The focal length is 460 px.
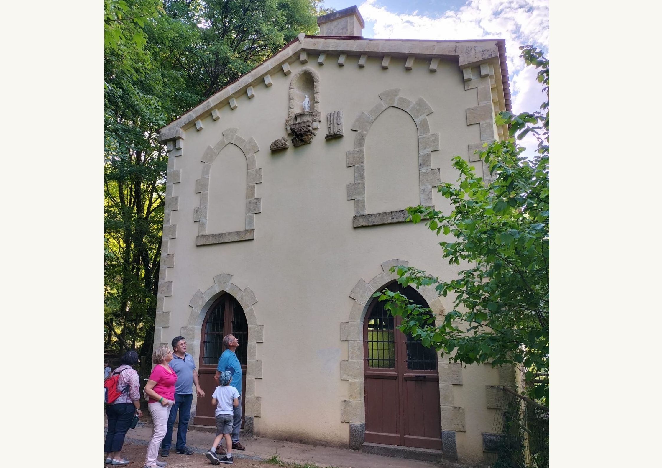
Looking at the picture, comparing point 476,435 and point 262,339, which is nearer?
point 476,435

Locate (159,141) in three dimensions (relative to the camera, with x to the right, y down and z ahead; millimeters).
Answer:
(-3852, -2075, 10445)

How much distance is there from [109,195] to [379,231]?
1015 centimetres

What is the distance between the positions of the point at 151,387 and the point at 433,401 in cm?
375

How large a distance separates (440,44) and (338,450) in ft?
20.7

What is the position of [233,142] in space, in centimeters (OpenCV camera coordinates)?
(-194, -183, 931)

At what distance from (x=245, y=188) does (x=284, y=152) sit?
1059mm

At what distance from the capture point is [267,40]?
1577cm

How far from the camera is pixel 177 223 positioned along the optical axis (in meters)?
9.45

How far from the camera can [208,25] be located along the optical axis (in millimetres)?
15742

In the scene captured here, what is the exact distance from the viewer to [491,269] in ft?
13.9

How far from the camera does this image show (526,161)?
4.37m

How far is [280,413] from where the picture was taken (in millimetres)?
7453

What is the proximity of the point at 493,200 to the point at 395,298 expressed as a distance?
1304 mm

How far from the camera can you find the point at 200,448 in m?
6.80

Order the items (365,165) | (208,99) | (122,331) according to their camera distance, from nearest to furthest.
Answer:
(365,165) → (208,99) → (122,331)

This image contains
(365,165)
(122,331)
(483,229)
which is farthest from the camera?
(122,331)

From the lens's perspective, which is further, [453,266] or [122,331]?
[122,331]

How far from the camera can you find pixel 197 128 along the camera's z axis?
9773 millimetres

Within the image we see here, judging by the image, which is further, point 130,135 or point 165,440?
point 130,135

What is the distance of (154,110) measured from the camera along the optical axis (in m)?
11.1

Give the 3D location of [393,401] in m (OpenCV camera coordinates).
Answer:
(0.91, 2.45, 6.78)

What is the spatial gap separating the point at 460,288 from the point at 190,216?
6.51m
